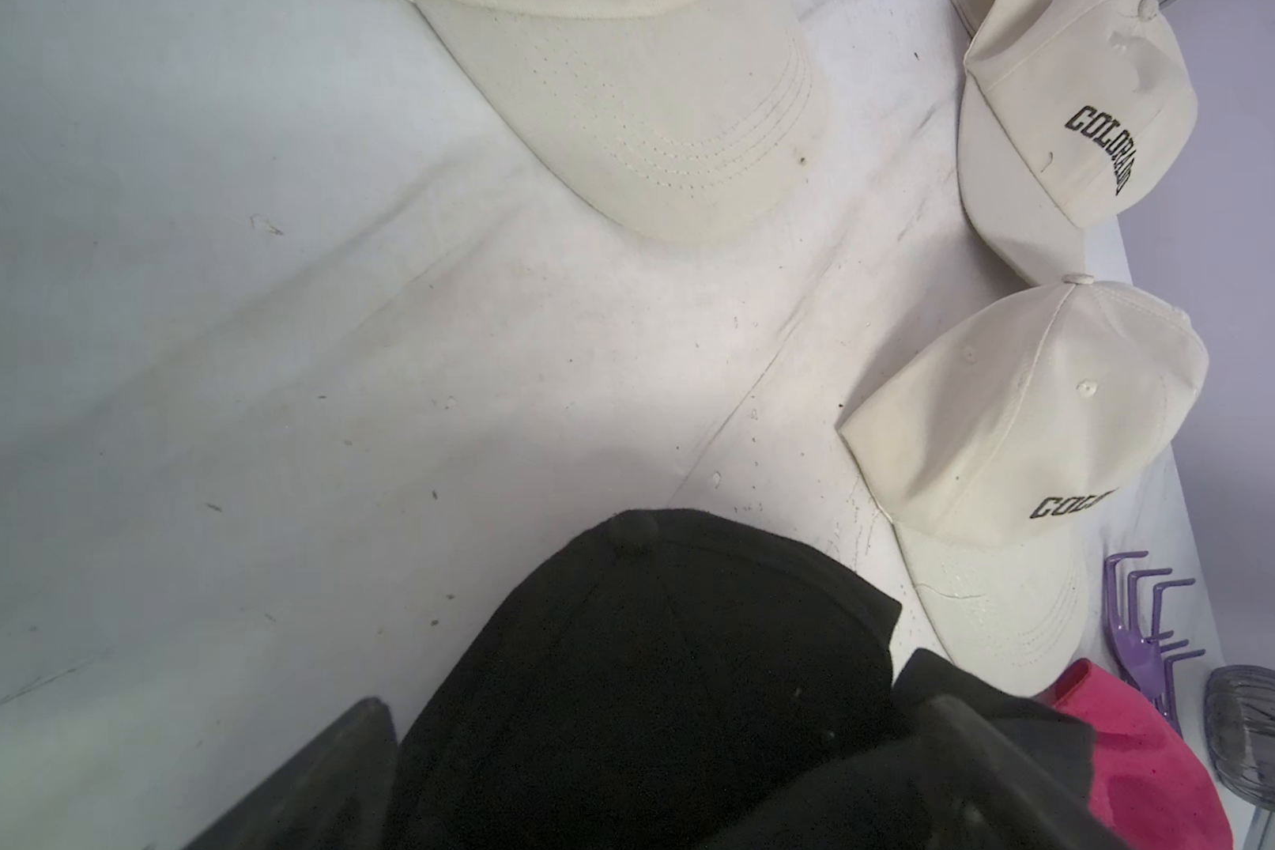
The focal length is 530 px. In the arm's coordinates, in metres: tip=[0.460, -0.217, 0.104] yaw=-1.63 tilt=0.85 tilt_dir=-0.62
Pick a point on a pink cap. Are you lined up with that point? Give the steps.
Pink cap: at (1157, 802)
Where the gripper would land if lowered straight down: (523, 657)
Error right in the image ≈ 0.336 m
Error up in the image ≈ -0.091 m
Image right, in the arm's axes = (cos(yaw), sin(yaw)) = (cos(-1.63), sin(-1.63)) = (-0.059, -0.998)
Image up, in the arm's axes = (-sin(yaw), cos(yaw)) = (0.998, -0.059)
Move = error right × image right + error up × image up = 0.336 × (-0.059, -0.998) + (-0.091) × (0.998, -0.059) = (-0.111, -0.330) m
New position = tip + move = (0.460, -0.217) + (-0.111, -0.330) = (0.349, -0.547) m
Distance to move = √((-0.111)² + (-0.330)²) = 0.348 m
Lined up (within 0.02 m)? 0.348 ≥ 0.02, so no
